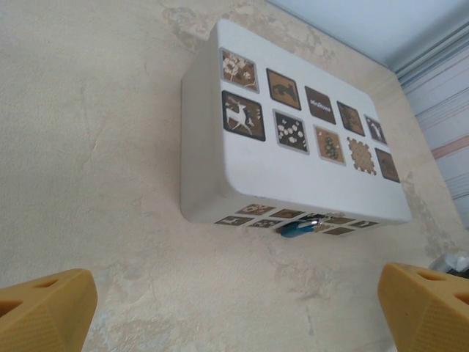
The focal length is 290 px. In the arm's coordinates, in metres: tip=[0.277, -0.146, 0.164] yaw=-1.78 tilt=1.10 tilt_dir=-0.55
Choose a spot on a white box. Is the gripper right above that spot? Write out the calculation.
White box: at (243, 159)
Where the gripper would land: (118, 311)
Offset right in the picture ~ 0.047 m
Offset up in the picture ~ 0.098 m
Picture right, in the arm's axes = (cos(yaw), sin(yaw)) = (cos(-1.78), sin(-1.78)) = (-0.208, -0.978)
Picture up, in the arm's axes = (-sin(yaw), cos(yaw)) = (0.978, -0.208)
Move = offset right * picture right + offset up * picture up = 0.047 * (-0.208, -0.978) + 0.098 * (0.978, -0.208) = (0.086, -0.066) m
New position = tip + move = (0.277, -0.146) + (0.086, -0.066) = (0.363, -0.212) m
Length of the move = sqrt(0.086**2 + (-0.066)**2) = 0.108 m
Lined up (within 0.02 m)? 0.108 >= 0.02, so no
